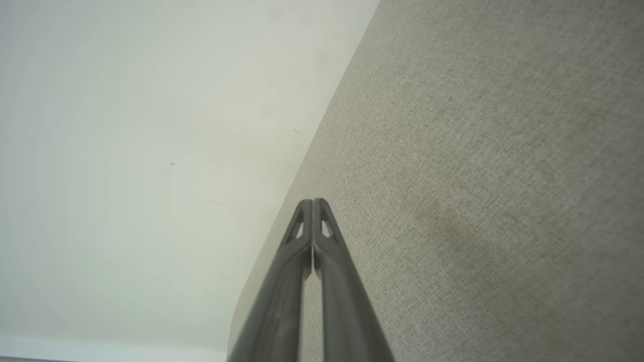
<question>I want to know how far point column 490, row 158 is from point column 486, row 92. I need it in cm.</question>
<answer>4.5 centimetres.</answer>
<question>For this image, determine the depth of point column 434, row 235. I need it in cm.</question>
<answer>16.2 centimetres.</answer>
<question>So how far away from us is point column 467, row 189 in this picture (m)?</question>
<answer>0.152 metres.</answer>
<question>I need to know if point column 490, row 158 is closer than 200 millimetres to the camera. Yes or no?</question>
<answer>Yes.</answer>
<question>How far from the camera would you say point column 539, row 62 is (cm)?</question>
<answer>13.2 centimetres.</answer>
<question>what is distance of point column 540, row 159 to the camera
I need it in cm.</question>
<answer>12.0 centimetres.</answer>
